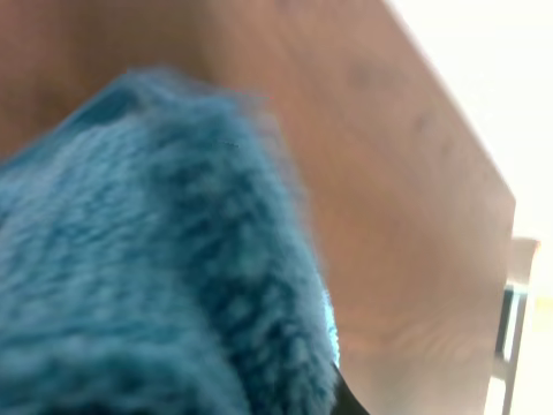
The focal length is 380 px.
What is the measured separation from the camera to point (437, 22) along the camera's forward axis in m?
0.41

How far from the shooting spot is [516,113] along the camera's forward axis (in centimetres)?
54.2

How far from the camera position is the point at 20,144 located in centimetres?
16.4

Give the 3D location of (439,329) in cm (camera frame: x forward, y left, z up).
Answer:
(54.2, -23.8, -17.8)

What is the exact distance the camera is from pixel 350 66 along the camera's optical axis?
338mm

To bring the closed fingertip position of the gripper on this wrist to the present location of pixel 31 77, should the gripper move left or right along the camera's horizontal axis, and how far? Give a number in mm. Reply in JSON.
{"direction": "left", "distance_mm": 108}

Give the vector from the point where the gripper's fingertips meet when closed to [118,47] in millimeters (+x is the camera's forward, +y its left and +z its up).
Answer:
(96, 81, 116)

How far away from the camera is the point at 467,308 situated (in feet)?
2.04

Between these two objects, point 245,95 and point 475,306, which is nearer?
point 245,95

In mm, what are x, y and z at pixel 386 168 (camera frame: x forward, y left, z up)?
(395, -116, 41)

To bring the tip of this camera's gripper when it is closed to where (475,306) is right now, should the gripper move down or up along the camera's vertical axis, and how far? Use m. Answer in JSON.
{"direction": "down", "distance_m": 0.141}

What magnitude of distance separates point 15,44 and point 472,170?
610mm

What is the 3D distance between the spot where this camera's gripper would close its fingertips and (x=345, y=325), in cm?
28.6

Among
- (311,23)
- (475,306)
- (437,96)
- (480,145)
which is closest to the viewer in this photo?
(311,23)

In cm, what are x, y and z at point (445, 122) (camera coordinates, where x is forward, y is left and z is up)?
(50.1, -22.7, 11.4)

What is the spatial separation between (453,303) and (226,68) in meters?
0.51

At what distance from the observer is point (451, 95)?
507mm

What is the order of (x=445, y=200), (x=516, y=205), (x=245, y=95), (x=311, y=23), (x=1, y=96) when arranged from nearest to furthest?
(x=1, y=96) → (x=245, y=95) → (x=311, y=23) → (x=445, y=200) → (x=516, y=205)

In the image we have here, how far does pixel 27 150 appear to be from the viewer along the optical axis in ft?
0.54

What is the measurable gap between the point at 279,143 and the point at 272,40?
0.07 metres

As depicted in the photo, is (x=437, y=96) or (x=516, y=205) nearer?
(x=437, y=96)

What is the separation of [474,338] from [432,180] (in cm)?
36.0

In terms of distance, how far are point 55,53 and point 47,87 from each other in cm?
1.6

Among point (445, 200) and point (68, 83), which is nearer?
point (68, 83)

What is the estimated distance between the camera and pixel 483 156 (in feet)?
2.06

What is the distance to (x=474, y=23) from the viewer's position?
402 millimetres

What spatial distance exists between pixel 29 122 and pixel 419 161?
0.40 metres
